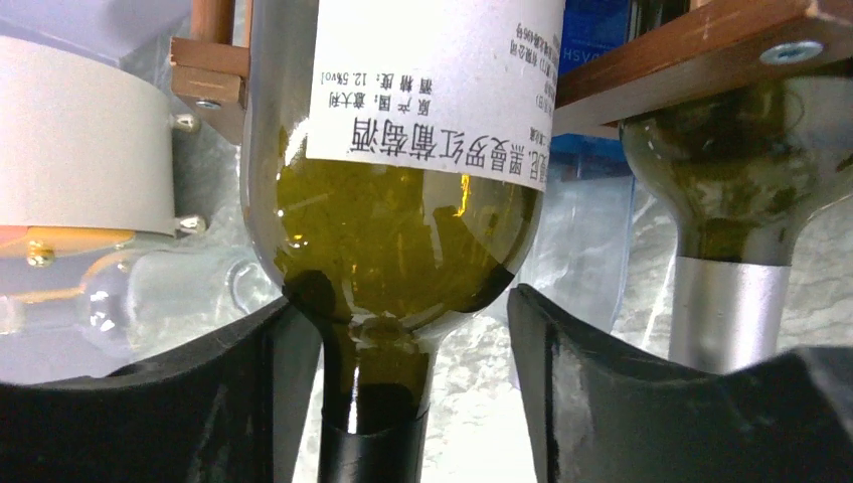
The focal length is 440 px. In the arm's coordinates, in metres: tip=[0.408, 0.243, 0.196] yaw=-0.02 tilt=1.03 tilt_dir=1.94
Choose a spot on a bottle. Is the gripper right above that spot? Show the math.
Bottle: at (392, 226)
Spot straight below the gripper: (568, 276)
Offset right in the picture: about 0.027 m (as if seen from straight overhead; perspective puts the point's pixel left of the landing spot)
Offset up in the picture: about 0.019 m
Picture right, in the arm's axes = (cos(yaw), sin(yaw)) = (cos(-0.02), sin(-0.02)) = (1.000, -0.020)
Picture up, in the arm's axes = (-sin(yaw), cos(yaw)) = (0.020, 1.000)
Move = offset right * picture right + offset up * picture up = 0.027 * (1.000, -0.020) + 0.019 * (0.020, 1.000) = (0.027, 0.018) m
Target = tip + move = (0.408, 0.243) + (0.027, 0.018) = (0.435, 0.261) m
Distance to move = sqrt(0.027^2 + 0.018^2) = 0.032 m
Lined up (within 0.02 m)? 0.032 >= 0.02, so no
